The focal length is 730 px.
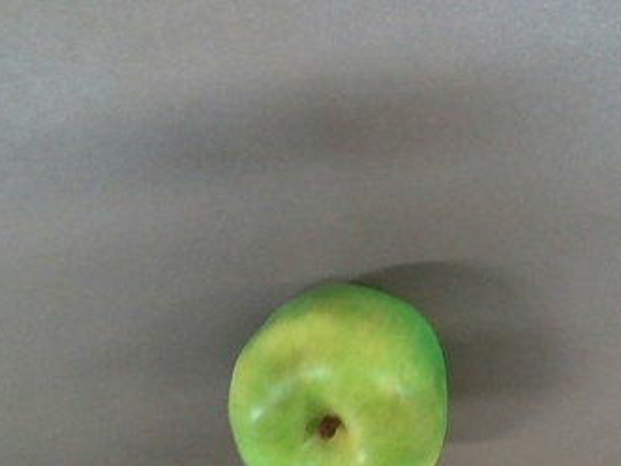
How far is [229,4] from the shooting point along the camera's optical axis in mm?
279

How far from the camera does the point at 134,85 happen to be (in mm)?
297

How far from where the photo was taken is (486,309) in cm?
28.4

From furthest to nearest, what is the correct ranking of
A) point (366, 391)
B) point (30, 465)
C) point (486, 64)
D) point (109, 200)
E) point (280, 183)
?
point (30, 465) → point (109, 200) → point (280, 183) → point (486, 64) → point (366, 391)

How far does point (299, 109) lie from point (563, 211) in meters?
0.11

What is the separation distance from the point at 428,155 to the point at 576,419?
125 mm

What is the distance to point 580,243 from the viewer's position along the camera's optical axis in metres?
0.27

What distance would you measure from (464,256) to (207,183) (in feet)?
0.35

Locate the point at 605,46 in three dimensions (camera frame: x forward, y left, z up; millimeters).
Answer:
(248, -103, 65)

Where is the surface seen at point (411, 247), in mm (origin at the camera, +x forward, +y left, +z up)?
(285, -40, -6)

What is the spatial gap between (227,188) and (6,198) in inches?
3.89

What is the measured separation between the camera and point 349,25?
270 millimetres

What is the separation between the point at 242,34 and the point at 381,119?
60 millimetres

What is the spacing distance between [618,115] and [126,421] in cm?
25.0

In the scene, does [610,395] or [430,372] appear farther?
[610,395]

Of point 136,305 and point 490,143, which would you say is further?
point 136,305

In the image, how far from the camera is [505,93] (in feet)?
0.86

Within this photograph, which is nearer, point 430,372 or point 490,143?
point 430,372

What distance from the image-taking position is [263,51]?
280 millimetres

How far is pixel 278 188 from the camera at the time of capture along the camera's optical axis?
11.54 inches

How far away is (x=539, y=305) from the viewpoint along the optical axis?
278mm

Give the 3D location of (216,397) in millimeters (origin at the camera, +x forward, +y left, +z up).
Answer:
(326, 41, -73)

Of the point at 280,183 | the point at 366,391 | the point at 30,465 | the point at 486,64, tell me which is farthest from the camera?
the point at 30,465
